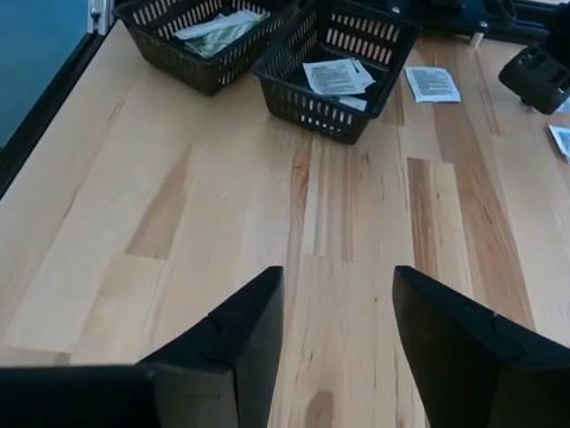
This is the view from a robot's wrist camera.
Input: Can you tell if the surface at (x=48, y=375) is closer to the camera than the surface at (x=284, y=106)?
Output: yep
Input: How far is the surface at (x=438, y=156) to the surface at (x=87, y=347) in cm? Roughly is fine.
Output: approx. 32 centimetres
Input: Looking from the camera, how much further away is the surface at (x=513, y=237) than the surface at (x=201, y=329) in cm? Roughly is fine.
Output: approx. 24 centimetres
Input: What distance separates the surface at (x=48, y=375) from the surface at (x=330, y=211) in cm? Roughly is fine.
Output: approx. 28 centimetres
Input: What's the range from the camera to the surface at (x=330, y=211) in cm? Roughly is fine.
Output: approx. 31 centimetres
